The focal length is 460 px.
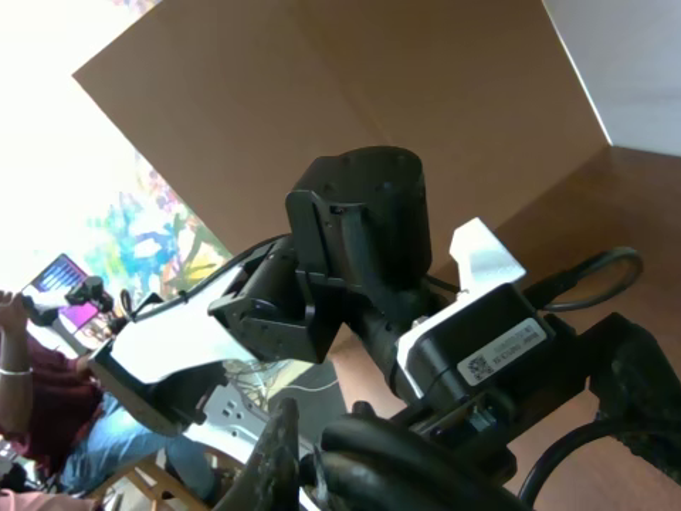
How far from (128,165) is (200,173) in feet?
5.59

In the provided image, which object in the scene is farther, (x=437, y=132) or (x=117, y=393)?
(x=437, y=132)

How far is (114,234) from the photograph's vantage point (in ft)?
8.07

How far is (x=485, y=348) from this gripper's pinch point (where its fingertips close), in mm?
70

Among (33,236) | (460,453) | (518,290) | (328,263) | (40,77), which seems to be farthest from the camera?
(33,236)

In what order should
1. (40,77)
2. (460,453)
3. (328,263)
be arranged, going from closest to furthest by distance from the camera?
(460,453)
(328,263)
(40,77)

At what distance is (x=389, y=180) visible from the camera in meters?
0.22

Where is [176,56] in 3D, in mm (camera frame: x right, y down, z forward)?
(-296, -360, 824)

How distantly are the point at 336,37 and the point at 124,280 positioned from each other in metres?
2.14

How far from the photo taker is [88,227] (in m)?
2.42

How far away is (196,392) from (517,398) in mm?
366

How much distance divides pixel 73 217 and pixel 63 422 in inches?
48.44

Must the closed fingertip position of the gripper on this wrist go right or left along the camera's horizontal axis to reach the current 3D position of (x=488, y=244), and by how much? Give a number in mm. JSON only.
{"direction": "right", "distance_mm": 57}

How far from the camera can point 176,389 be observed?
462 mm

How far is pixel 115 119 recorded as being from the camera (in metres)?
0.85

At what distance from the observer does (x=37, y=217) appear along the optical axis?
2361mm

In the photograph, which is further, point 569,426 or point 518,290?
point 569,426

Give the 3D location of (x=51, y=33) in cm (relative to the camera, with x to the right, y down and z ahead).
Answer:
(-134.5, -103.4, 210.8)

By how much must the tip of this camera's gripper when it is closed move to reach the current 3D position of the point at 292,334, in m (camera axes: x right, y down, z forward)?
(-0.027, 0.013, 0.183)

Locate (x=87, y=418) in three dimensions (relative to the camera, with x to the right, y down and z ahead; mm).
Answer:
(-899, 577, 1615)

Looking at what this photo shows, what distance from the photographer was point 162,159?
88.2cm

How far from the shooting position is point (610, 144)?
40.55 inches

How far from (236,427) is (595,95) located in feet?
3.14

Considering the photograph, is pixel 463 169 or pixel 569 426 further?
pixel 463 169

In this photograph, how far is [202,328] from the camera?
0.33 meters

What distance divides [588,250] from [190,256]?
2.17m

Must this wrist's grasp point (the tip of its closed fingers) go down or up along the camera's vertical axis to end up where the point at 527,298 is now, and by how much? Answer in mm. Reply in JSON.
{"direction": "up", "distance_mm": 20}
